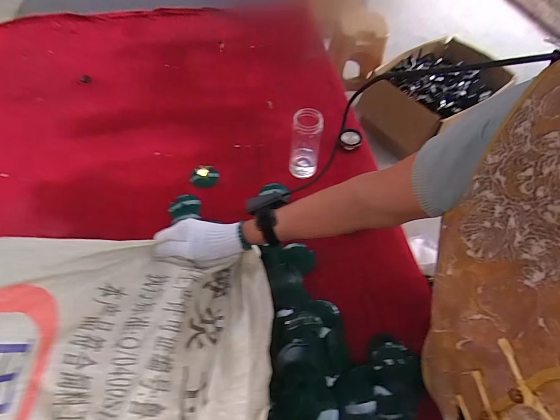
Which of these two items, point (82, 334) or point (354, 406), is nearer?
point (82, 334)

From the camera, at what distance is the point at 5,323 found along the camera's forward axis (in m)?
0.357

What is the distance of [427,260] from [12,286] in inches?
40.12

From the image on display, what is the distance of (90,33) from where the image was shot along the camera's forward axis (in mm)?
1169

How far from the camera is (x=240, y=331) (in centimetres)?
44.1

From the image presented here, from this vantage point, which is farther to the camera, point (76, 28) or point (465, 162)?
point (76, 28)

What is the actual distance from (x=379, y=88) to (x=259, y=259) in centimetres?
151.5

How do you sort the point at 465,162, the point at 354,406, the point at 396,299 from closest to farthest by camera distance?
the point at 465,162, the point at 354,406, the point at 396,299

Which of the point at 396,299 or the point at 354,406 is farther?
the point at 396,299

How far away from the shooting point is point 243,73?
1033 millimetres

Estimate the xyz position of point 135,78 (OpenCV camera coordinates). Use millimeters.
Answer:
(-494, -448, 1024)

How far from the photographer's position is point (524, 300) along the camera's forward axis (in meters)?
0.240

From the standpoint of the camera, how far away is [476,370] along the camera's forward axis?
301mm

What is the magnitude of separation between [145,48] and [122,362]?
1039mm

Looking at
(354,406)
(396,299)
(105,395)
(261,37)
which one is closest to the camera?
(105,395)

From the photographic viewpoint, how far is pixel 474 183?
0.265 m

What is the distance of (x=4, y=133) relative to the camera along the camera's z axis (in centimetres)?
85.0

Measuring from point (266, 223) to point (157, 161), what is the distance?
0.498 m

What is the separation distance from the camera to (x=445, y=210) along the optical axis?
0.328 m

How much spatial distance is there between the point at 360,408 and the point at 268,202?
1.411 ft

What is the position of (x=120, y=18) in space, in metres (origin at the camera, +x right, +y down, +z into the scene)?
(-0.628, -0.753, 1.177)

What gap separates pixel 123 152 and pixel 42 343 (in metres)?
0.583

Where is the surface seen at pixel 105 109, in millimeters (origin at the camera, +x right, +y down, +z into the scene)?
(-573, -329, 985)
